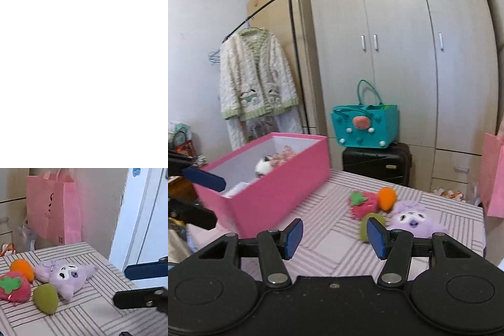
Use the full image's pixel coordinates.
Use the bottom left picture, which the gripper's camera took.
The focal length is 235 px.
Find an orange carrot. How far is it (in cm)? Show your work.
Pixel: (22, 268)
Endpoints: (12, 261), (35, 275)
Size in pixels = √((35 - 12)² + (275 - 261)²) = 27 px
Physical size ≈ 5.0 cm
Depth = focal length × physical size / size in pixels = 235 × 5.0 / 27 = 43.5 cm
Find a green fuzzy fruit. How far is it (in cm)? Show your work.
Pixel: (46, 300)
Endpoints: (41, 284), (50, 315)
Size in pixels = √((50 - 41)² + (315 - 284)²) = 32 px
Physical size ≈ 5.3 cm
Depth = focal length × physical size / size in pixels = 235 × 5.3 / 32 = 38.9 cm
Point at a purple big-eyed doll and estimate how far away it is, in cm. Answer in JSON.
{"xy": [66, 277], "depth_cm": 42.1}
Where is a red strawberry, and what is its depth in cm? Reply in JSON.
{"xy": [12, 286], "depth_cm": 38.5}
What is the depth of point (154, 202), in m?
0.723
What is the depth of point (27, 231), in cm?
117.8
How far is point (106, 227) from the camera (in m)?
0.771
